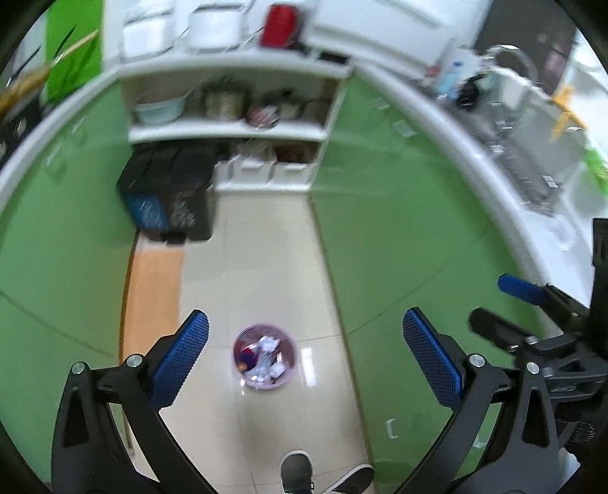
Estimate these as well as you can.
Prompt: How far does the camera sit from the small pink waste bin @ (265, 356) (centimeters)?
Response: About 76.9 centimeters.

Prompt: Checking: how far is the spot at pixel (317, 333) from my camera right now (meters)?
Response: About 0.917 meters.

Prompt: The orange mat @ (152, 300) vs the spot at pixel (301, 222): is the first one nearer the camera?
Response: Yes.

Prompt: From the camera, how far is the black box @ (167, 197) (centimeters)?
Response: About 75.7 centimeters.

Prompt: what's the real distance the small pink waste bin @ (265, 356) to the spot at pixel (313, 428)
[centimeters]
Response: About 34.9 centimeters.

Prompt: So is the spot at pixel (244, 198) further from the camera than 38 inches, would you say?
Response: Yes.

